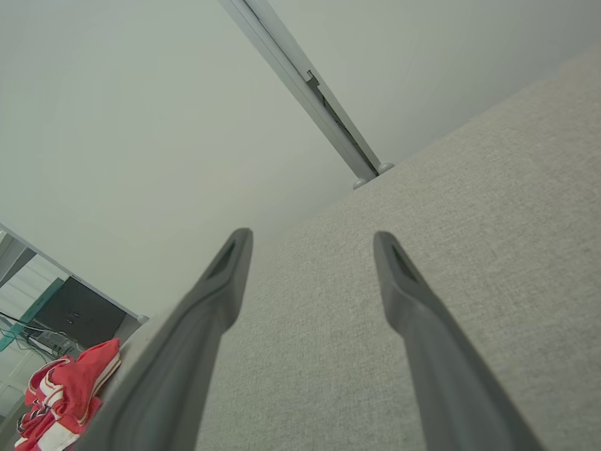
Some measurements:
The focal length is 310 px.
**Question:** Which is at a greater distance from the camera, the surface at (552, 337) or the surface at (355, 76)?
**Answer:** I'd go with the surface at (355, 76).

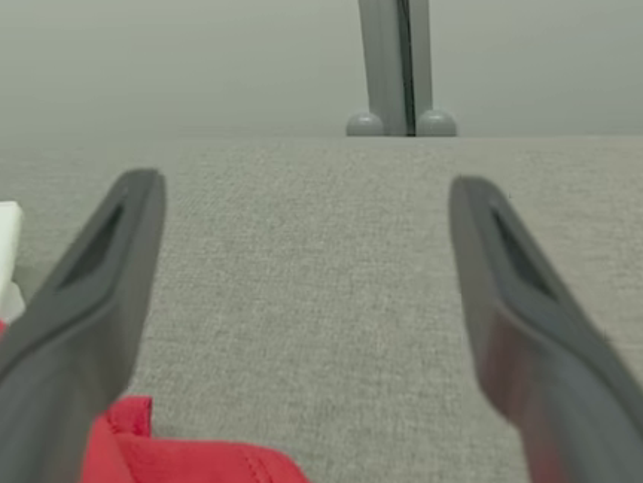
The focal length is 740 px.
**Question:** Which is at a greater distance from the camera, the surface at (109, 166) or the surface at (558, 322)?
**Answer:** I'd go with the surface at (109, 166).

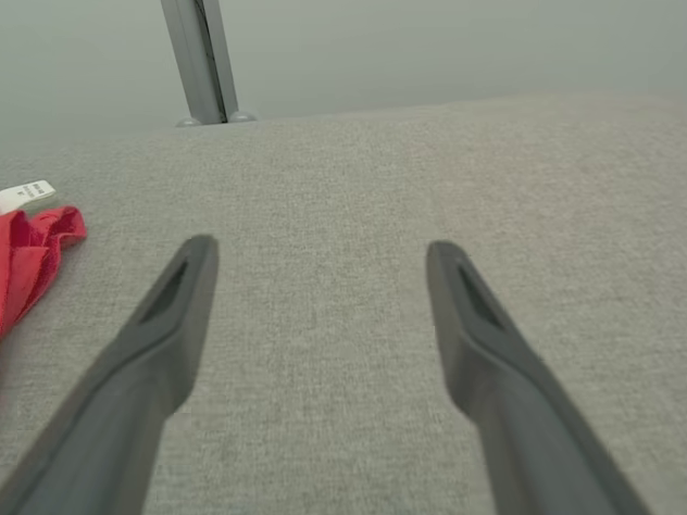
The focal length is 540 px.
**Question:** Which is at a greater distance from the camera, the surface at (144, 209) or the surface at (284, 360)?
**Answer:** I'd go with the surface at (144, 209).

